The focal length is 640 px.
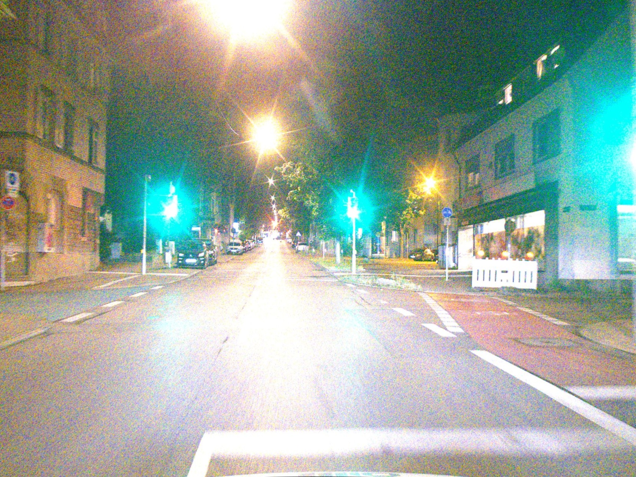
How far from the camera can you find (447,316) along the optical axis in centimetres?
1354

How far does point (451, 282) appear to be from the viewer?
26.3 meters

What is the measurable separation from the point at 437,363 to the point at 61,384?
4524 millimetres

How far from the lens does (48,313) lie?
46.2ft

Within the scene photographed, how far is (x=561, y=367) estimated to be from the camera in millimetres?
8014

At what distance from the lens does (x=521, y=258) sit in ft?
88.0

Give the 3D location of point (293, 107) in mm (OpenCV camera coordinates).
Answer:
(-1837, -9371, 48107)

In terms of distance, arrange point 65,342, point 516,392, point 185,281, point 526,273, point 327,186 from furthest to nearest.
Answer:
point 327,186, point 185,281, point 526,273, point 65,342, point 516,392

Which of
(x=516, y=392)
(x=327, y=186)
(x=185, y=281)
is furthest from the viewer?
(x=327, y=186)

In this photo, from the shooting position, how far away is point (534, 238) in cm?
2533

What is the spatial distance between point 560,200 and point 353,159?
48.1ft

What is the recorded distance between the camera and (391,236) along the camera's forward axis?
76.2 meters

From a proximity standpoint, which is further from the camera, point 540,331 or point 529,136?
point 529,136

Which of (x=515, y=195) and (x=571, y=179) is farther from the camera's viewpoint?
(x=515, y=195)

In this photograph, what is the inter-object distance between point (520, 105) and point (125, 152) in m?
25.2

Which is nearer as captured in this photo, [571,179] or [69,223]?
[571,179]

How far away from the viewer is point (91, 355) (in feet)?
29.1

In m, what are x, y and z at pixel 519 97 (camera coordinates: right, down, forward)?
(9.23, -6.17, 29.43)

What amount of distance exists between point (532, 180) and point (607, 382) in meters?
18.5

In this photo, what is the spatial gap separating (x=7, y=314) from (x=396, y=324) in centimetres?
840

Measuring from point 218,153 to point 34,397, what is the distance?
176ft

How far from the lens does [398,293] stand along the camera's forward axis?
66.1 ft

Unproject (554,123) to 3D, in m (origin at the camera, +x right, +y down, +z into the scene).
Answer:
(9.12, -4.23, 24.71)
